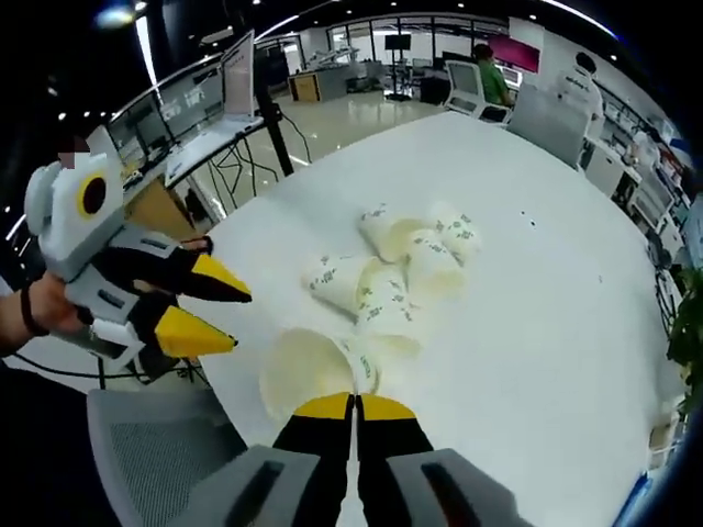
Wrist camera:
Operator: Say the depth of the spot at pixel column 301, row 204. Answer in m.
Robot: about 0.438 m
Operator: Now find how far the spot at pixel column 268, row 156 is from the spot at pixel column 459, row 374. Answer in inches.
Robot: about 110.5 in
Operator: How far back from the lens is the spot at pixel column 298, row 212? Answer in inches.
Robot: about 16.7 in
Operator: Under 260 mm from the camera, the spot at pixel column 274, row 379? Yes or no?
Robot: yes
